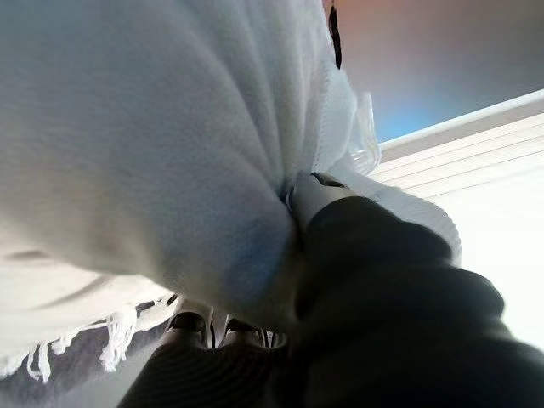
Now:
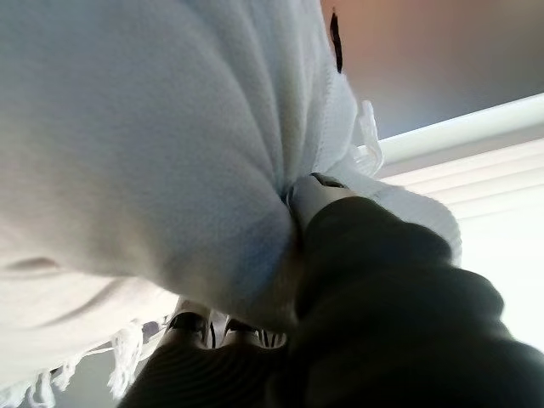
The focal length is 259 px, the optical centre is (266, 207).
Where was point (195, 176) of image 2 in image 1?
moved
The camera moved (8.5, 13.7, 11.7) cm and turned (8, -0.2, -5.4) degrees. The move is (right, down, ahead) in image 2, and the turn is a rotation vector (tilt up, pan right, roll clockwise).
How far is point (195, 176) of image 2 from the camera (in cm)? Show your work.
Match in image 1: it moved, so can't triangulate
Depth: about 6.8 cm
